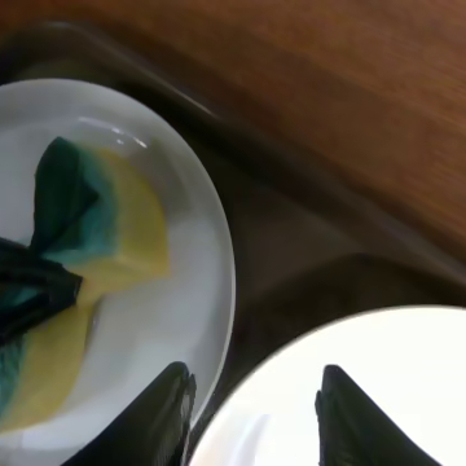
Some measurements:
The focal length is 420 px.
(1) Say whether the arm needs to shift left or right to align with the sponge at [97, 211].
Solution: Left
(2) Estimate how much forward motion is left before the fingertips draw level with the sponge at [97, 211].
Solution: 8.0 centimeters
